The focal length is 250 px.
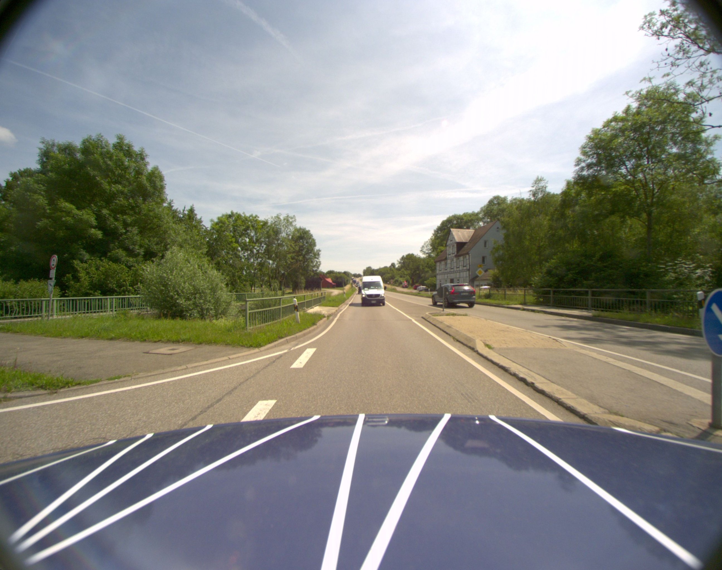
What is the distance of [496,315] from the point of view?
13.4 m

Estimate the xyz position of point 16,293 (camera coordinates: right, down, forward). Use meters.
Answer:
(-18.98, 0.32, 13.91)

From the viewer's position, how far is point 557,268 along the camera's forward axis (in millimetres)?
16736

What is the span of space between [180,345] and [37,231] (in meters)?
23.8

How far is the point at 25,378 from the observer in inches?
175

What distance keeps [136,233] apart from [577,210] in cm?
3795

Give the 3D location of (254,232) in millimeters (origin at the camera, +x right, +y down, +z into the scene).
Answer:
(-15828, -8098, 37223)

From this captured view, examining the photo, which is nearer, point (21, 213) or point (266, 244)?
point (21, 213)

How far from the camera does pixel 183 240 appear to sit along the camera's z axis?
23.3m

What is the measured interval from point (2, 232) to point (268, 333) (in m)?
25.8

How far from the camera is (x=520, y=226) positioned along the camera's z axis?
1081 inches

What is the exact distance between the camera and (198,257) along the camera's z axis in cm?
2269

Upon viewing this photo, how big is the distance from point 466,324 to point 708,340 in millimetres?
7086

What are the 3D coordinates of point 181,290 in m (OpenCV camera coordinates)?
(-8.27, 0.13, 11.55)

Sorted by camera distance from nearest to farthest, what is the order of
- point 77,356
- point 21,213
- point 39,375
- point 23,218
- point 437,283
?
1. point 39,375
2. point 77,356
3. point 23,218
4. point 21,213
5. point 437,283

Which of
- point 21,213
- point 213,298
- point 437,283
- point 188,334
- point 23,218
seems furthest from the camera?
point 437,283

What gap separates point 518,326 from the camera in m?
9.80

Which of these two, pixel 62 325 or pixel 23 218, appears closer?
pixel 62 325

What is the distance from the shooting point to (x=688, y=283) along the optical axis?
14.5 meters

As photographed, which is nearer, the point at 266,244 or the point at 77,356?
the point at 77,356

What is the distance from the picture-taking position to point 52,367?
5126mm

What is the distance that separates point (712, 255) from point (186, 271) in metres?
38.3

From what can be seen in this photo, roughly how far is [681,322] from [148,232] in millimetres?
34094
